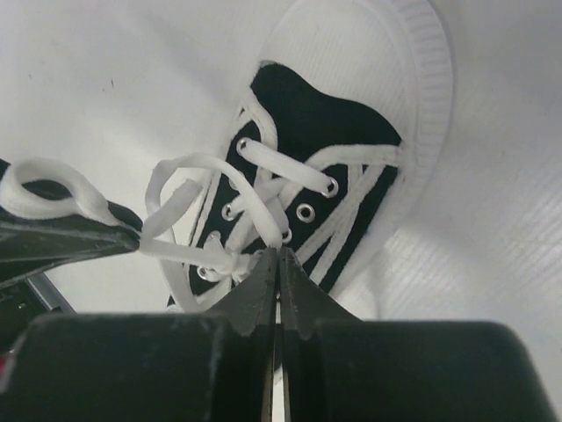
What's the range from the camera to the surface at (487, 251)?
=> Roughly 0.160 metres
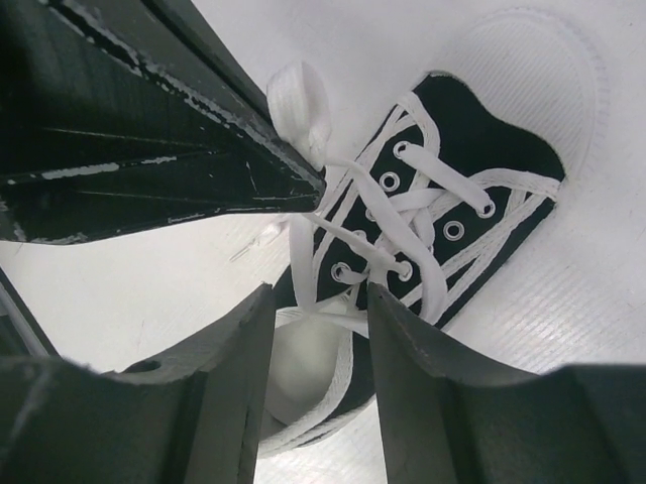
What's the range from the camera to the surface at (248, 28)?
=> Roughly 0.250 metres
